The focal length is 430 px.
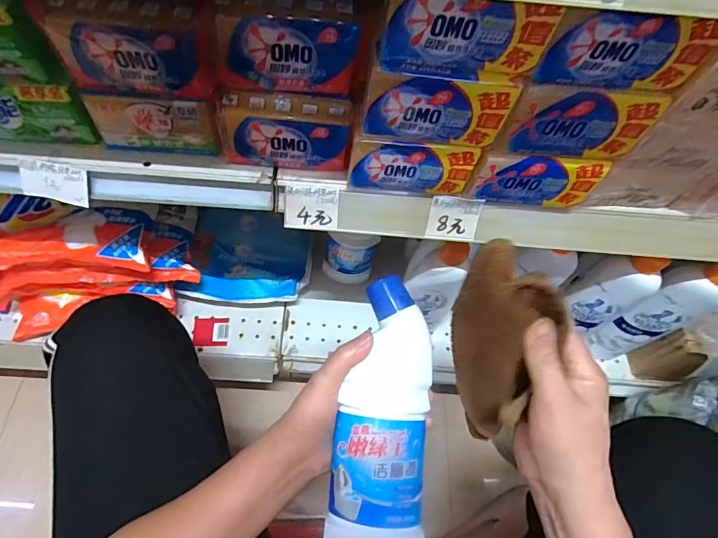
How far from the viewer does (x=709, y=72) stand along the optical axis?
31.0cm

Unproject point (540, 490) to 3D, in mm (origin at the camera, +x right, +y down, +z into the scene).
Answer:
(125, 154, 307)

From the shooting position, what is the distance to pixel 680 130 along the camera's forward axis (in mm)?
350

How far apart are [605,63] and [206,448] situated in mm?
493

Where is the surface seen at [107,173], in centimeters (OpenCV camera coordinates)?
(-24.4, -9.2, 39.5)

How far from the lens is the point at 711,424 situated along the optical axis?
54.9 centimetres

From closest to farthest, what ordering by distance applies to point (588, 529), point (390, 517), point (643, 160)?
point (588, 529), point (390, 517), point (643, 160)

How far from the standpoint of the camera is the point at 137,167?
390mm

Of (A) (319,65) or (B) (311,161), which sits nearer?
(A) (319,65)

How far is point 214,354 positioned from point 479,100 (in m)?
0.52

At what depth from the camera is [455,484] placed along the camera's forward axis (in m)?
0.77

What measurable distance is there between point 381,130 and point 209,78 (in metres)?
0.15

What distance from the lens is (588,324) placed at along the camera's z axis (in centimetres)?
60.5

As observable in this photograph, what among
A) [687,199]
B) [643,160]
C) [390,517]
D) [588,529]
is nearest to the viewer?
[588,529]

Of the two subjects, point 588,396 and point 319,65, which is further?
point 319,65

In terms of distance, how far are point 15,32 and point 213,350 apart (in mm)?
462

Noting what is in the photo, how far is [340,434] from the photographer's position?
1.163ft

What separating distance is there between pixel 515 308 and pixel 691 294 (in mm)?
381

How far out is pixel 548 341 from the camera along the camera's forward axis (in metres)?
0.30

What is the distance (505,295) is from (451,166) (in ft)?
0.45

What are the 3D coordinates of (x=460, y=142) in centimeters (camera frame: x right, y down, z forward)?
(8.2, -10.4, 35.7)

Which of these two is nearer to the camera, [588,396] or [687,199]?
[588,396]

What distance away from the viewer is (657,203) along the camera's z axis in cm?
43.8
